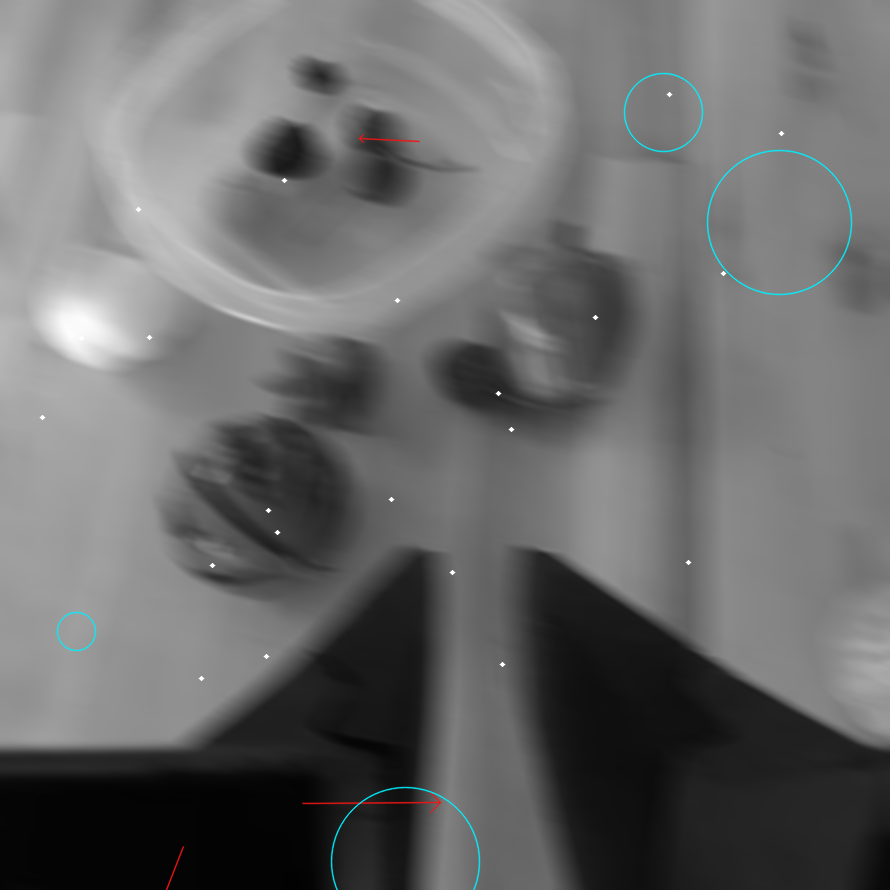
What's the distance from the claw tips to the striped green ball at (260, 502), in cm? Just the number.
15.3
